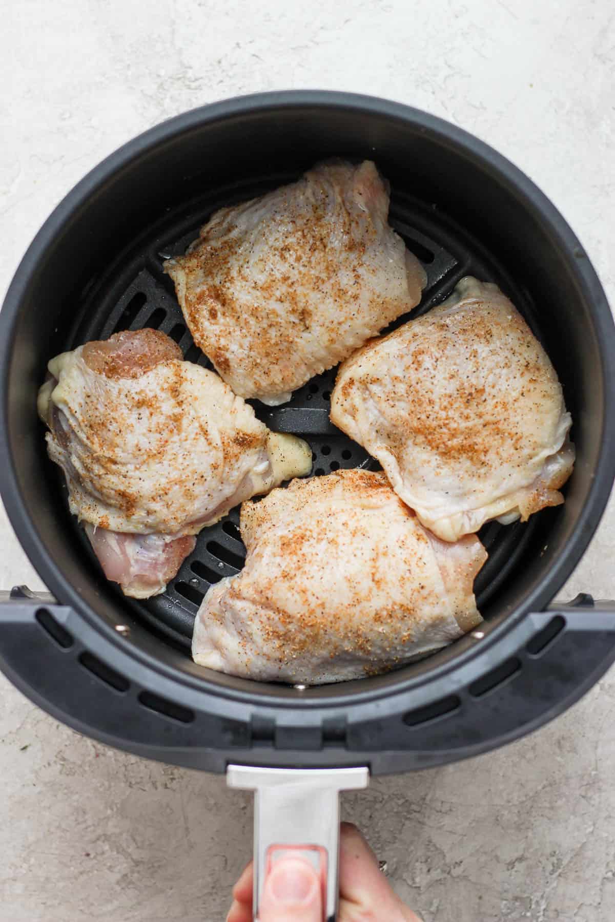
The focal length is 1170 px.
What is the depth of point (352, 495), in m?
0.427
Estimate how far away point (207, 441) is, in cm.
42.7
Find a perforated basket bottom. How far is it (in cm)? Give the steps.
Position in the image: (309, 406)
Opposite edges: (136, 609), (397, 189)
Size in the image = √((397 − 136)² + (609 − 189)²) = 494 px
Physical size ≈ 19.0 cm
Depth = focal length × physical size / size in the image = 1170 × 19.0 / 494 = 45.0 cm
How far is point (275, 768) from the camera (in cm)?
36.5
